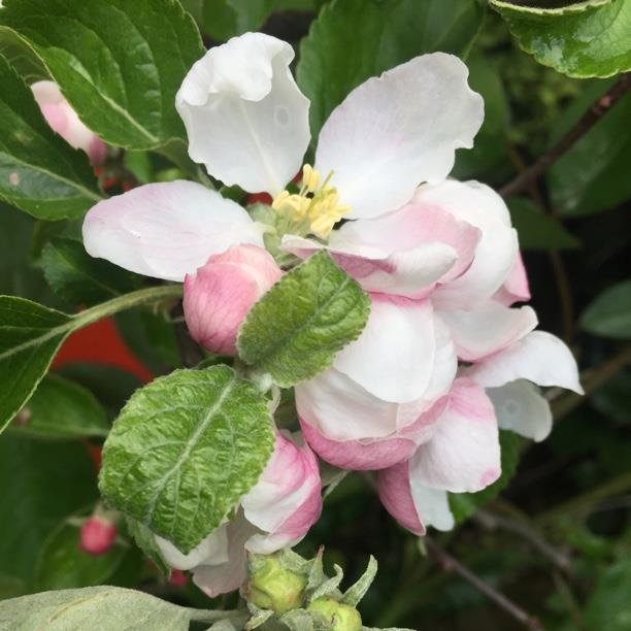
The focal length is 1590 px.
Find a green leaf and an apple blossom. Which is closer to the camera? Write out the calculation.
Green leaf: pixel (186, 453), depth ≈ 22.6 cm
Apple blossom: pixel (477, 430), depth ≈ 25.4 cm
Depths: 22.6 < 25.4
Answer: green leaf
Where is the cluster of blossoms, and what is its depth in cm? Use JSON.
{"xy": [389, 247], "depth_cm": 25.2}
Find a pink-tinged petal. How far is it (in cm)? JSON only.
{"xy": [398, 250], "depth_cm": 24.8}
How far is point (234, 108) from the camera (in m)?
0.25
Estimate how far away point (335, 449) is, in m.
0.24
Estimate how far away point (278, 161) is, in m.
0.27
